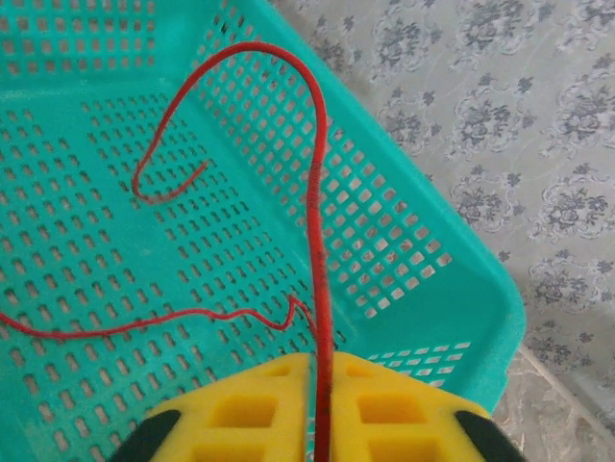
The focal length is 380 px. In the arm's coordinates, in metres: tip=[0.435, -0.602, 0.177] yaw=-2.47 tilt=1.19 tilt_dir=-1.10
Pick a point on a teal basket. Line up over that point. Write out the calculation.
Teal basket: pixel (428, 307)
Where the gripper would land: (195, 459)
Error right in the picture ≈ 0.114 m
Error up in the picture ≈ 0.083 m
Picture right, in the arm's axes = (cos(yaw), sin(yaw)) = (cos(-2.47), sin(-2.47)) = (-0.783, -0.622)
Picture up, in the arm's axes = (-sin(yaw), cos(yaw)) = (0.622, -0.783)
Move = error right × picture right + error up × picture up = 0.114 × (-0.783, -0.622) + 0.083 × (0.622, -0.783) = (-0.038, -0.136) m
Goal = tip + move = (0.435, -0.602) + (-0.038, -0.136) = (0.397, -0.738) m
Length of the move = √((-0.038)² + (-0.136)²) = 0.141 m
Already lined up (within 0.02 m)? 0.141 ≥ 0.02, so no
